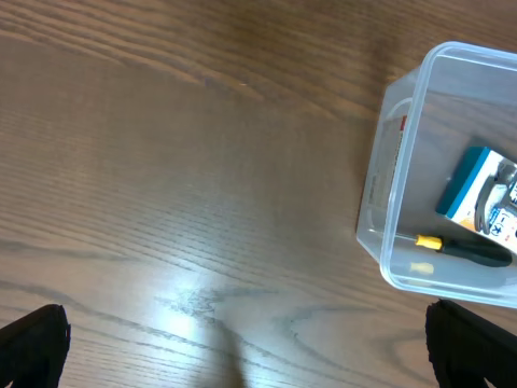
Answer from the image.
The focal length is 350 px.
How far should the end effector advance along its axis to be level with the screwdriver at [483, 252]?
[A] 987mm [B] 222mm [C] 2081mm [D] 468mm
B
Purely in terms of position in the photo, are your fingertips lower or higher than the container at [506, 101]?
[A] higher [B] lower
B
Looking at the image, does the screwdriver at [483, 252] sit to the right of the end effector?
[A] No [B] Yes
B
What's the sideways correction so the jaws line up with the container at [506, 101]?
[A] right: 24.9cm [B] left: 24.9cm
A
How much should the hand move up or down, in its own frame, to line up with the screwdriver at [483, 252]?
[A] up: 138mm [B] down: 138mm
B
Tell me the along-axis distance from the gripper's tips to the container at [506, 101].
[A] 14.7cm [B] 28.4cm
B
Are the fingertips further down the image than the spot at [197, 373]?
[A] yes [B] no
B
